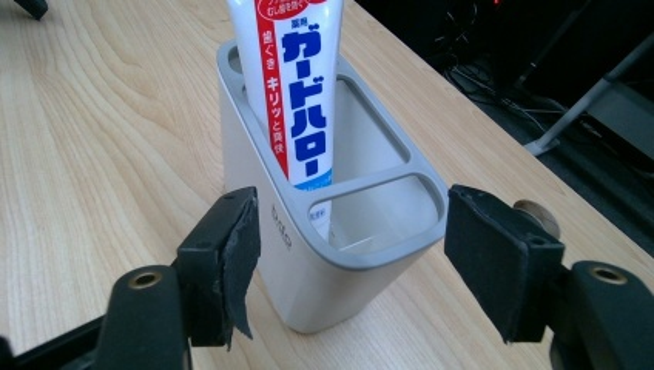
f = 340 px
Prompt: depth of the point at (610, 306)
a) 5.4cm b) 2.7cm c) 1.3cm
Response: a

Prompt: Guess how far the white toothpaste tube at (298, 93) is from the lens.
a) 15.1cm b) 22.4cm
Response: a

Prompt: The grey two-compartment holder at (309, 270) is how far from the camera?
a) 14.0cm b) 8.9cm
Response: a

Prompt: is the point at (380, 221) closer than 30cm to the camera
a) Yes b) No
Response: a

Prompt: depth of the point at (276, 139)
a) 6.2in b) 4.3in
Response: a

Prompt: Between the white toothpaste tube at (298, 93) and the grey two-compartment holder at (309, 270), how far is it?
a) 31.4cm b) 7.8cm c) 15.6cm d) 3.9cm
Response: b

